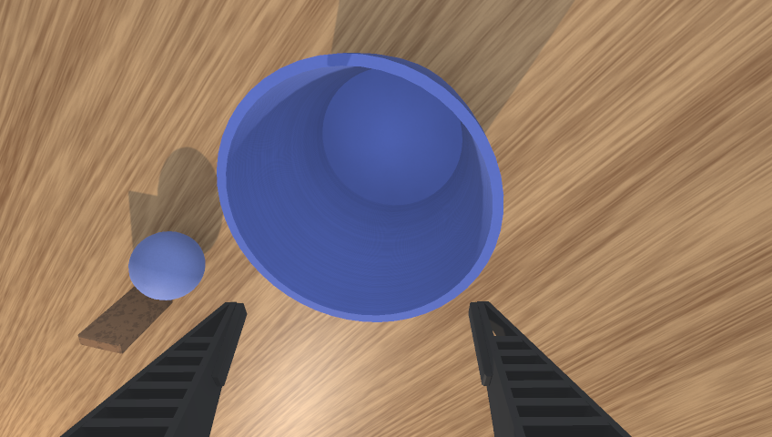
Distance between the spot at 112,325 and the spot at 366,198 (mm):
187
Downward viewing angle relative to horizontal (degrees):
61
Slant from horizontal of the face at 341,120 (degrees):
0
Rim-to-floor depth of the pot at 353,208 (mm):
82
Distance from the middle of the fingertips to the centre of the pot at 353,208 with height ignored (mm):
20
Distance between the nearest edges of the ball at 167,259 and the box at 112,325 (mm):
25
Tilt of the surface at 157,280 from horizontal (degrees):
21
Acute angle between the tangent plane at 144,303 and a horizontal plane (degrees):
90
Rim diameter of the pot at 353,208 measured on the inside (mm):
96
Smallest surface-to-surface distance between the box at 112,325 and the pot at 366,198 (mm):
153
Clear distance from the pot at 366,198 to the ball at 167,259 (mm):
95
